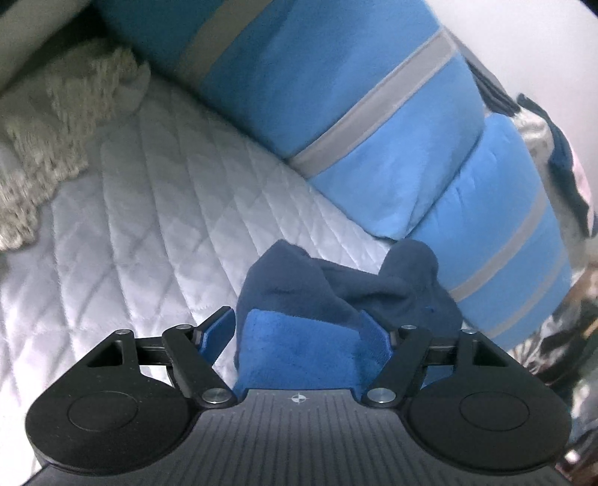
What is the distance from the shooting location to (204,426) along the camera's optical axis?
0.163 feet

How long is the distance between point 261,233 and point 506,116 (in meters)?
0.496

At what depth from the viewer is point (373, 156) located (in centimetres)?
34.4

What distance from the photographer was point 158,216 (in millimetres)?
208

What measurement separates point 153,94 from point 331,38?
0.723ft

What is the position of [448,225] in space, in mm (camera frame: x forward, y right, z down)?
(429, 258, -45)

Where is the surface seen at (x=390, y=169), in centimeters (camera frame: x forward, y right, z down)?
(35.3, 12.6, -11.2)

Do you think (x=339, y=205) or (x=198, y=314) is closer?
(x=198, y=314)

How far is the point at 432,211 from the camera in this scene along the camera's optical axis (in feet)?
1.400

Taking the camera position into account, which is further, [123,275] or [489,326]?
[489,326]

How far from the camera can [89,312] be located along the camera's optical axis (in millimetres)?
135

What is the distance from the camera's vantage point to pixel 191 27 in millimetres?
223

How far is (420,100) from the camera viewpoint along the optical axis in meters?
0.307

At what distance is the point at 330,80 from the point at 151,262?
0.898 ft

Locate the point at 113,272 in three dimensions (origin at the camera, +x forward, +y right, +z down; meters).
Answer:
(0.160, -0.124, 0.014)

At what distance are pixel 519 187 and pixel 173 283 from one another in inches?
21.96

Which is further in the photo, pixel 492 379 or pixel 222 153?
pixel 222 153

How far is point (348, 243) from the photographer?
368mm

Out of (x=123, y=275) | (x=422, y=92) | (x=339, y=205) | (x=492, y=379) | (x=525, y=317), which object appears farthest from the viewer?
(x=525, y=317)

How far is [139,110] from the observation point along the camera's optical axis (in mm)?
242

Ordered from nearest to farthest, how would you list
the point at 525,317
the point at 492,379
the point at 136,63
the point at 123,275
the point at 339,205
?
1. the point at 492,379
2. the point at 123,275
3. the point at 136,63
4. the point at 339,205
5. the point at 525,317

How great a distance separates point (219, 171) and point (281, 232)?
0.309 feet

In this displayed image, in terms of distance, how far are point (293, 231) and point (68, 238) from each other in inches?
8.98
